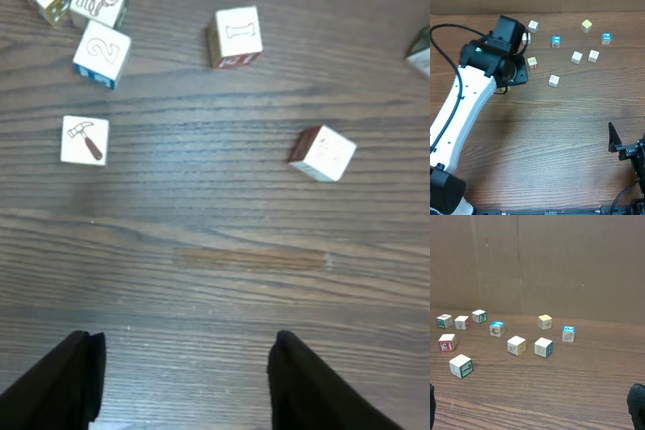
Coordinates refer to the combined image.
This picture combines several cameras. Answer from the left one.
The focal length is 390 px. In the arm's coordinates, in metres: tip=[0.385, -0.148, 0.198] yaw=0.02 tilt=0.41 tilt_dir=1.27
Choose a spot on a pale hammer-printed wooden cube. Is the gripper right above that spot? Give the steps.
Pale hammer-printed wooden cube: at (83, 141)
Spot straight below the gripper: (134, 242)
Gap right in the image ~ -0.036 m
Gap up in the image ~ 0.073 m
Image right, in the arm's axes = (cos(yaw), sin(yaw)) = (cos(0.02), sin(0.02)) = (1.000, 0.020)
Image up, in the arm's axes = (-sin(yaw), cos(yaw)) = (-0.020, 1.000)
Move = gap right * image right + gap up * image up = -0.036 * (1.000, 0.020) + 0.073 * (-0.020, 1.000) = (-0.037, 0.072) m
Target = tip + move = (0.385, -0.148) + (-0.037, 0.072) = (0.348, -0.076) m
Length of the move = sqrt((-0.037)**2 + 0.072**2) = 0.081 m
Lined up (within 0.02 m)? 0.081 >= 0.02, so no
